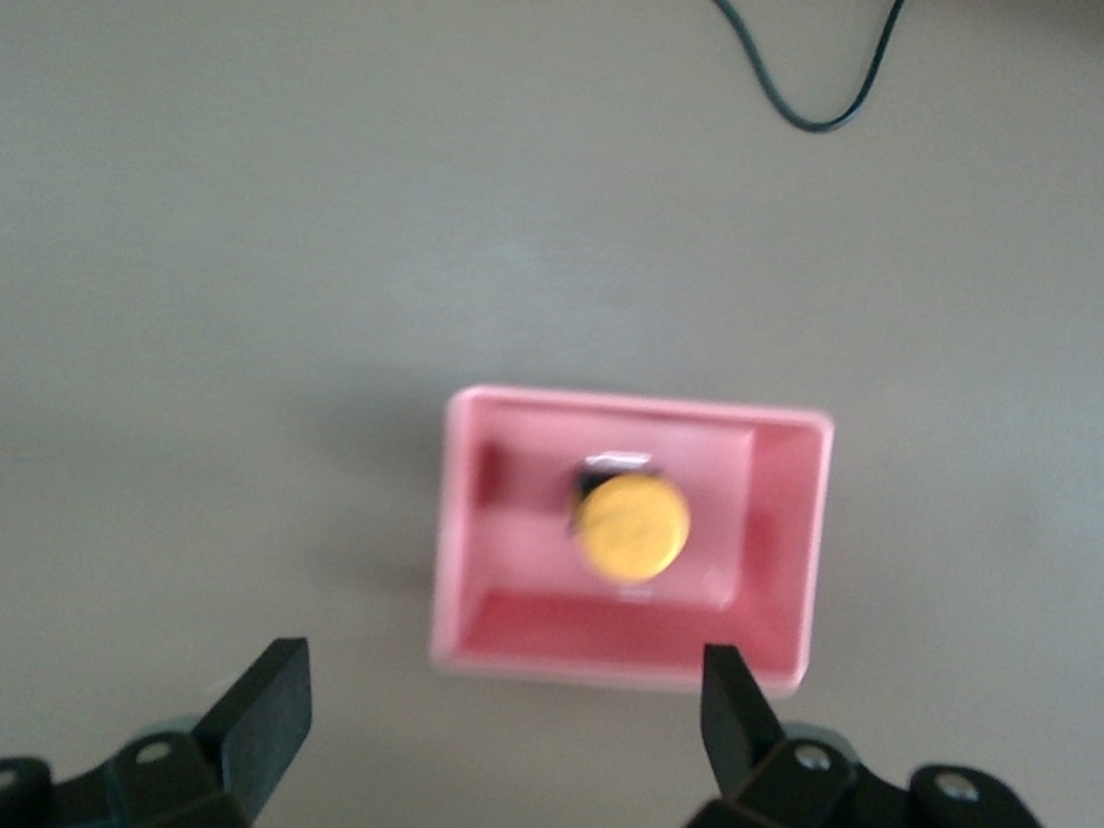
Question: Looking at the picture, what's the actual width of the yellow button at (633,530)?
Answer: The width of the yellow button at (633,530) is 4.1 cm.

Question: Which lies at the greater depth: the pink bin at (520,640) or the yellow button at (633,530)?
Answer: Comparing the pink bin at (520,640) with the yellow button at (633,530), the object at greater depth is the pink bin.

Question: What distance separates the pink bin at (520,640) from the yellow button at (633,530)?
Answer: The pink bin at (520,640) and the yellow button at (633,530) sit about 7.7 cm from each other.

